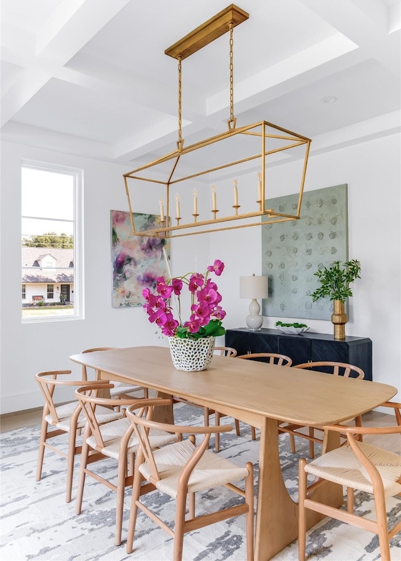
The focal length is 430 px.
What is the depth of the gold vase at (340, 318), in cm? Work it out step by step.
Edges: (339, 300), (339, 340)
Real size ≈ 40.7 cm
Apparent size = 340 - 300 = 40 px
Depth = focal length · real size / apparent size = 430 · 40.7 / 40 = 437.5 cm
